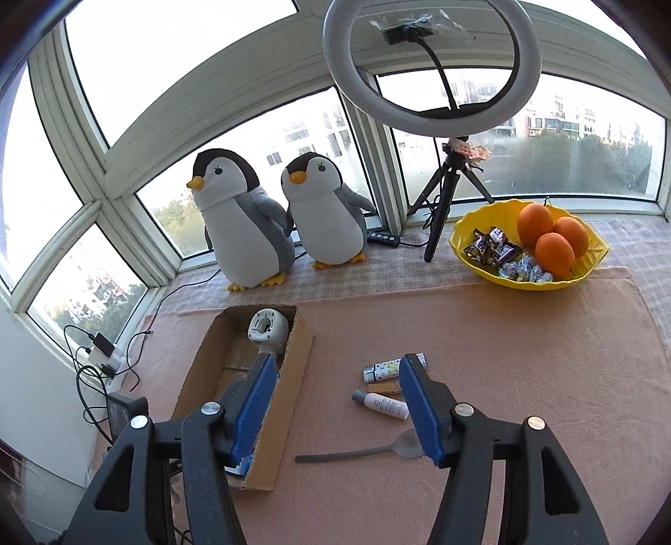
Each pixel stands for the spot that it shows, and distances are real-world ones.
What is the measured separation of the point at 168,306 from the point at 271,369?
68.1cm

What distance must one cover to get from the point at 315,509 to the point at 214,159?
55.1 cm

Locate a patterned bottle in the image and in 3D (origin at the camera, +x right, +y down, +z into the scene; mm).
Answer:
[382,369], at (57, 97, 312)

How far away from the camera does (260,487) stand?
8.73 inches

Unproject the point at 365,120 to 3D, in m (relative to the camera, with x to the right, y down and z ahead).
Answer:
(0.044, -0.268, 0.339)

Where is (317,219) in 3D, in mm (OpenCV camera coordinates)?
(-32, -122, 424)

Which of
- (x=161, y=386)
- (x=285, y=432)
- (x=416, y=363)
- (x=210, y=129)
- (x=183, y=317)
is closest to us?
(x=416, y=363)

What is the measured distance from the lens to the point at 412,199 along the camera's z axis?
486 millimetres

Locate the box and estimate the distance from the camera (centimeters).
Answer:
(294, 377), 32.1 centimeters

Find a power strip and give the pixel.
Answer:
(105, 356)

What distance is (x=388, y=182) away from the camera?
0.424 metres

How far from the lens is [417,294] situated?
1.260 ft

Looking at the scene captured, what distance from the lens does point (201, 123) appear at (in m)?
0.354

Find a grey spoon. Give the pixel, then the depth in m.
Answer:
(357, 455), 0.253 m

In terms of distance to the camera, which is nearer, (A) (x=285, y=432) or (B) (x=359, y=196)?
(A) (x=285, y=432)

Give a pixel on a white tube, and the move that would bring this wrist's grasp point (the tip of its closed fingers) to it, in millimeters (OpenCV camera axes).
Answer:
[384, 405], offset (53, 92, 142)

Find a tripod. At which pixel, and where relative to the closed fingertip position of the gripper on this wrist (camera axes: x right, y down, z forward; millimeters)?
[436, 218], offset (159, -154, 254)

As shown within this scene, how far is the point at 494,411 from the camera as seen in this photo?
0.233 m

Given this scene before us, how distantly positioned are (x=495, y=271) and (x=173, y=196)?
2.465ft

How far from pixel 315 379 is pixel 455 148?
38.3cm

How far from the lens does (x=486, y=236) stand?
0.351 meters

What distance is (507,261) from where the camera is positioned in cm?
34.6

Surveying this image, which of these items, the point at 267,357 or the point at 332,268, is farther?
the point at 332,268
